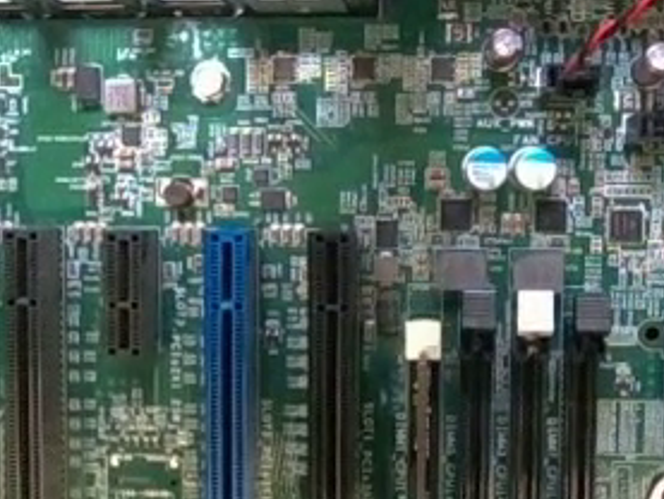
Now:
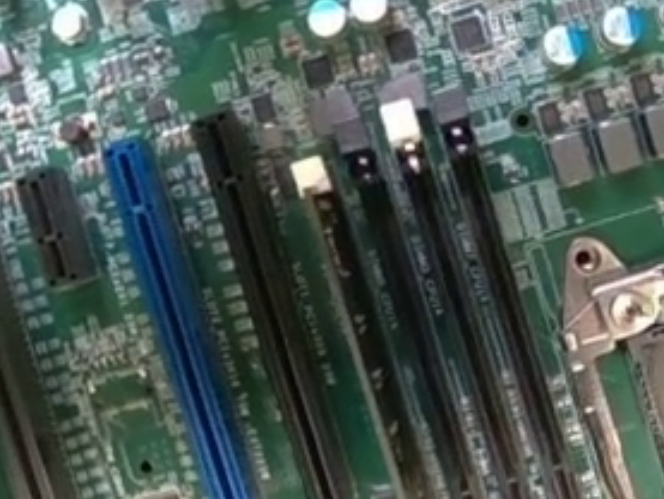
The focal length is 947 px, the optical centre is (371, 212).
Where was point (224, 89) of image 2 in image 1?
[350, 201]
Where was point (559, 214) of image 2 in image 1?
[658, 441]
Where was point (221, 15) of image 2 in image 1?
[372, 122]
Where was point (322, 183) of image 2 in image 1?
[434, 350]
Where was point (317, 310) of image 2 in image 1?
[375, 460]
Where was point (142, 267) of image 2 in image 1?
[210, 360]
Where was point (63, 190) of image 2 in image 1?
[151, 257]
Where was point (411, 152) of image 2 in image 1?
[532, 342]
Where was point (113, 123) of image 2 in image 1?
[223, 198]
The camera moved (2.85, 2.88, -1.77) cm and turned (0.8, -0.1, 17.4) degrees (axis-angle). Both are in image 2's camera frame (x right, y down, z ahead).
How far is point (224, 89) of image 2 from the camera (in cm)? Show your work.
In image 1: (350, 201)
Lens distortion: small
With the camera's turn undone = (350, 201) rotated by (-0.8, 0.1, -17.4) degrees = (351, 221)
Disparity in y = 221 − 89 = 132 px
Pixels from centre = 221 − 212 = 9 px
Depth = (focal length × move down − pixels from centre × move ahead) / disparity = (947 × 2.88 − 9 × (-1.77)) / 132 = (2727.36 − (-15.93)) / 132 = 2743.29 / 132 = 20.8 cm
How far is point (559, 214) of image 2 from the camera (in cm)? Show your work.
In image 1: (658, 441)
Lens distortion: small
With the camera's turn undone = (658, 441) rotated by (-0.8, 0.1, -17.4) degrees = (718, 358)
Disparity in x = 718 − 559 = 159 px
Pixels from centre = 718 − 371 = 347 px
Depth = (focal length × move right − pixels from centre × move ahead) / disparity = (947 × 2.85 − 347 × (-1.77)) / 159 = (2698.95 − (-614.19)) / 159 = 3313.14 / 159 = 20.8 cm
